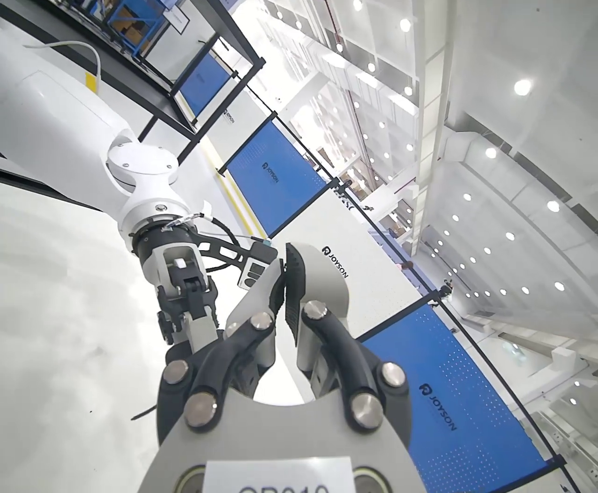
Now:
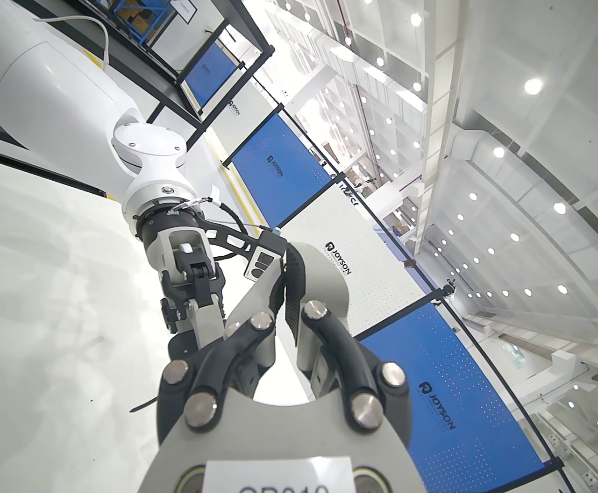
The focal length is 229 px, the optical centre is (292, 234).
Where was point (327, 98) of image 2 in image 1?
[321, 104]
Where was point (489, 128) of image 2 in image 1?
[480, 129]
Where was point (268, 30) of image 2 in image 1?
[261, 39]
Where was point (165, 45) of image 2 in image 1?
[159, 55]
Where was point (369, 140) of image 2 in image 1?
[363, 144]
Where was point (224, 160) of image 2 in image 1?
[220, 168]
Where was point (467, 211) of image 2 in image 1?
[462, 211]
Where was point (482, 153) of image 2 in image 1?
[474, 154]
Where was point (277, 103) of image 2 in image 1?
[271, 111]
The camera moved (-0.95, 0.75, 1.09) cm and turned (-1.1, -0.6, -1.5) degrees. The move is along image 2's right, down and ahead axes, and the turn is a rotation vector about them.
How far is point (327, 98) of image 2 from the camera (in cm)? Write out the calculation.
Match in image 1: (321, 104)
Lens distortion: small
With the camera's turn undone = (321, 104) rotated by (1.1, 0.6, 1.5) degrees = (327, 99)
Shift in y = 99 - 98 = 1 px, too small to triangulate
Depth by eye ≈ 539.7 cm
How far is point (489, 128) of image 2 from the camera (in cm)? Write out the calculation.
Match in image 1: (480, 129)
Lens distortion: too large to triangulate
Depth by eye ≈ 321.4 cm
